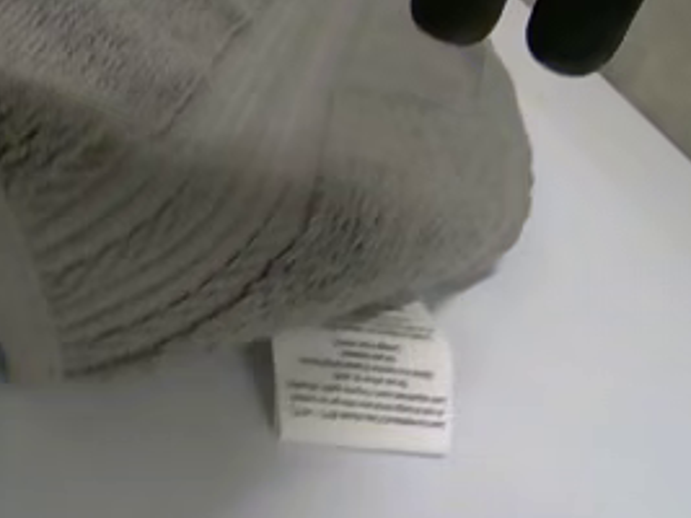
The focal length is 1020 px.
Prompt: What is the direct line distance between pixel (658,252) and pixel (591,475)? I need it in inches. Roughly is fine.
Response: 7in

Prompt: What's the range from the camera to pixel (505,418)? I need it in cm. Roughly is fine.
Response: 33cm

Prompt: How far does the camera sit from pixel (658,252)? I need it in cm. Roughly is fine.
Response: 48cm

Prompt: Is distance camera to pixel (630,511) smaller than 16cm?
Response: no

